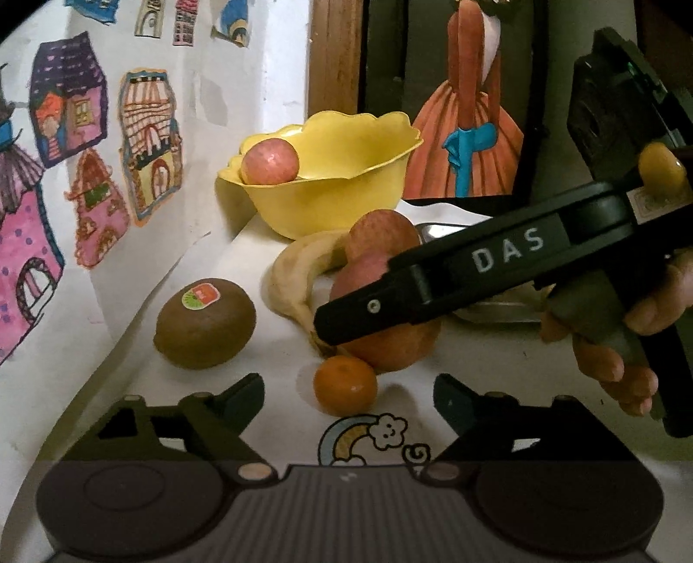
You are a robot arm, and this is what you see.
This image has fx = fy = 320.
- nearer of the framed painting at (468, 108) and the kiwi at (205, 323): The kiwi
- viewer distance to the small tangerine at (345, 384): 154 mm
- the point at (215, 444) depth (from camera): 67 mm
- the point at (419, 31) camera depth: 553 mm
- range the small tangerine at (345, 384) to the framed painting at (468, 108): 901 mm
